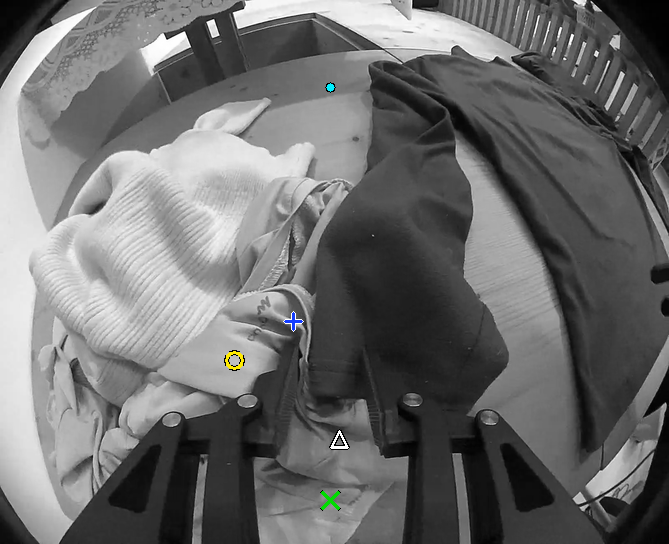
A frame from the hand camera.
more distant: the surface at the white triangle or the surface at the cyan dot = The surface at the cyan dot
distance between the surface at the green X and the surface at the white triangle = 42 mm
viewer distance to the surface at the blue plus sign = 115 mm
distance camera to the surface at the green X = 104 mm
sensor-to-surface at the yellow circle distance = 107 mm
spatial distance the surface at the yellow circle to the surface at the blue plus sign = 32 mm
